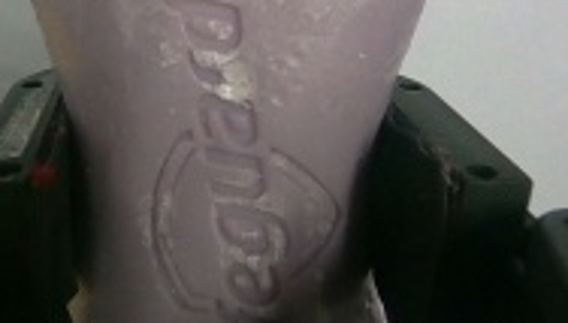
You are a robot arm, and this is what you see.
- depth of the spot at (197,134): 6.6 centimeters.
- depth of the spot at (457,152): 7.8 centimeters.
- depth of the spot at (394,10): 6.9 centimeters.
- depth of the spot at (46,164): 6.9 centimeters.
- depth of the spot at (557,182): 19.2 centimeters.
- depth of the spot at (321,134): 6.9 centimeters.
